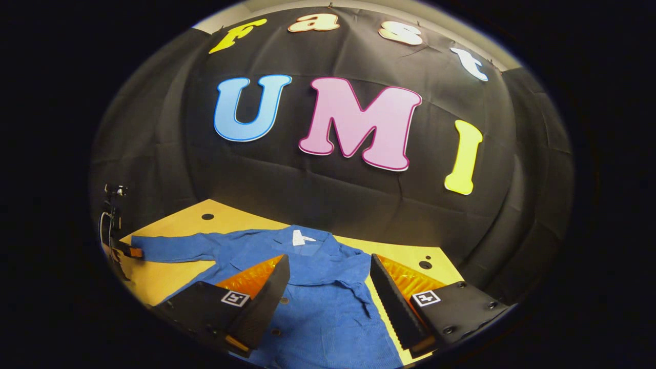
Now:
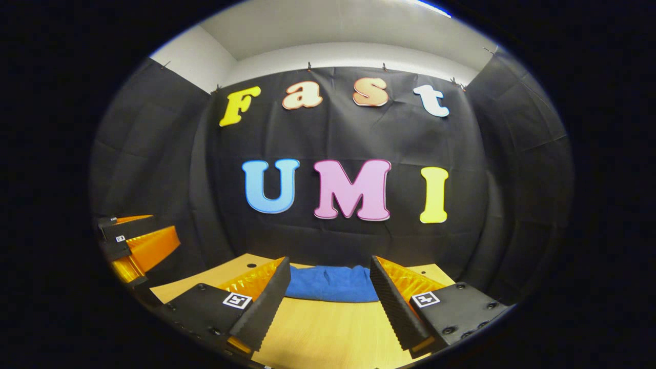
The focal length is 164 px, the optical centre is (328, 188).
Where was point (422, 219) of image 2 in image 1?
[446, 183]
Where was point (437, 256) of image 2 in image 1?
[445, 238]
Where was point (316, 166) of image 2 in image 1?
[315, 83]
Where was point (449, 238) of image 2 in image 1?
[466, 219]
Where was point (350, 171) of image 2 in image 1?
[362, 94]
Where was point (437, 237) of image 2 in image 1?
[456, 213]
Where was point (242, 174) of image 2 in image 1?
[216, 94]
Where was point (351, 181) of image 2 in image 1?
[363, 107]
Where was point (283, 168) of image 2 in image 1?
[268, 85]
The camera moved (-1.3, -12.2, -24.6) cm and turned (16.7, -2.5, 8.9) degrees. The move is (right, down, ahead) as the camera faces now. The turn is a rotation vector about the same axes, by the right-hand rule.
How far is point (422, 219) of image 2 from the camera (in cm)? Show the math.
Match in image 1: (446, 183)
Lens distortion: too large to triangulate
Estimated depth ~ 70.7 cm
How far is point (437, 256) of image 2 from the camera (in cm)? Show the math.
Match in image 1: (445, 238)
Lens distortion: too large to triangulate
Estimated depth ~ 69.7 cm
